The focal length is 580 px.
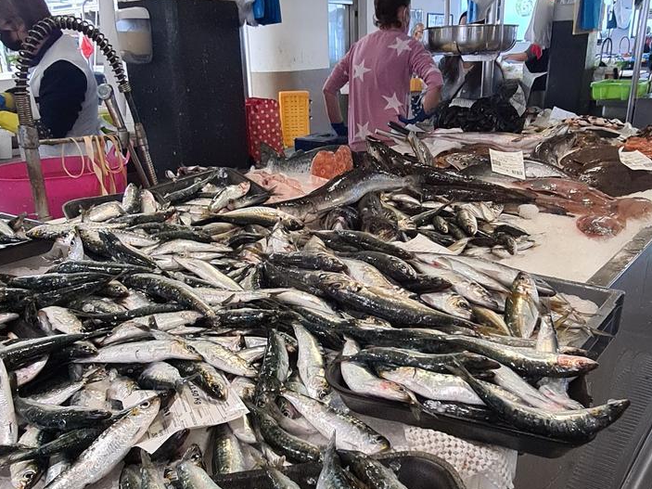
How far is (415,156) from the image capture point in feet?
11.1

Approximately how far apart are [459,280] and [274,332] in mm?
599

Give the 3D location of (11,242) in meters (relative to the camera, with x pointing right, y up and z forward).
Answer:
(-1.10, 0.00, 2.07)

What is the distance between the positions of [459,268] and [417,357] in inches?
26.0

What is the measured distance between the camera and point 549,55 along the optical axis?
22.0ft

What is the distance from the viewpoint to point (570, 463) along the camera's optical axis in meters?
1.77

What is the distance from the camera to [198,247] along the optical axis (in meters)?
1.99

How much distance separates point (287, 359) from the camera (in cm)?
132

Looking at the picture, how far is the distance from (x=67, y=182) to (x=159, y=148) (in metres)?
0.98

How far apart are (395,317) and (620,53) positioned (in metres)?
16.9

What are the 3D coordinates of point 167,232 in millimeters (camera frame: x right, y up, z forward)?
(-553, 37, 2063)

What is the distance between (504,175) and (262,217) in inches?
60.2

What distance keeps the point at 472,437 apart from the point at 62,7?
15.3 metres

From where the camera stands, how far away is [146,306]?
156 cm

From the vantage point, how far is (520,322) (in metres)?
1.45

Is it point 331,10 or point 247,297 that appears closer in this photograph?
point 247,297

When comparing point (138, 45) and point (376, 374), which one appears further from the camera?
point (138, 45)

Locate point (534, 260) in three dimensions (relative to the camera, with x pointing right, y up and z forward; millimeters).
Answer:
(800, -64, 2202)

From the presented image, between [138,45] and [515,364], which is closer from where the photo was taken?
[515,364]

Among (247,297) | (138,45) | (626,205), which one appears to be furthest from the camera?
(138,45)

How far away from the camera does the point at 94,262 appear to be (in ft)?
5.96

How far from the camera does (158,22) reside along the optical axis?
3.46 metres

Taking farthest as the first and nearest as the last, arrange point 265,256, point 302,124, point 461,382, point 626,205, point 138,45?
point 302,124, point 138,45, point 626,205, point 265,256, point 461,382
